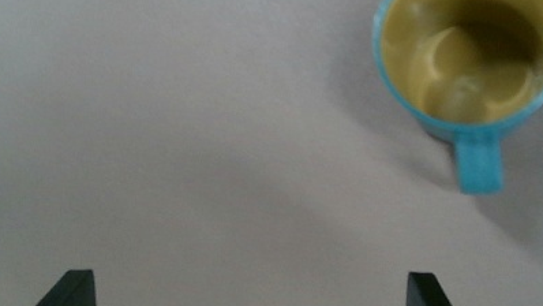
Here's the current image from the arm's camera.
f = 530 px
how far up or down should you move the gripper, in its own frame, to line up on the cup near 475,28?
0.093 m up
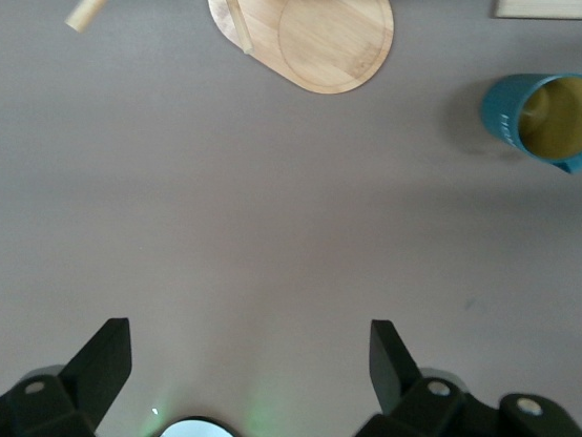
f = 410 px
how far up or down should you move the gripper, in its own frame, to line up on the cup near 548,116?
0.118 m up
